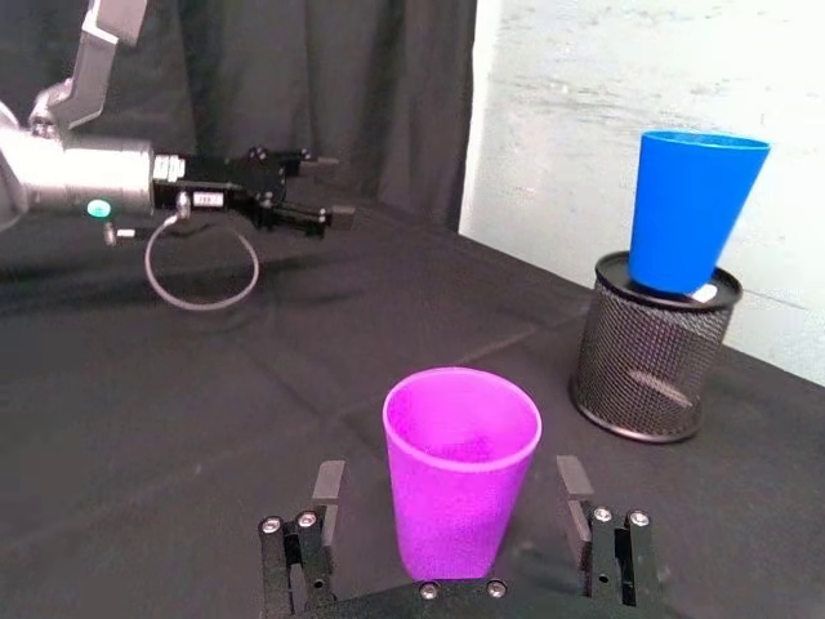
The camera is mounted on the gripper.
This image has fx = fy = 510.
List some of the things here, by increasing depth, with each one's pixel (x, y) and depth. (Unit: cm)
purple plastic cup: [462, 442]; 24.9 cm
blue plastic cup: [692, 188]; 25.6 cm
black mesh pen holder: [646, 359]; 29.8 cm

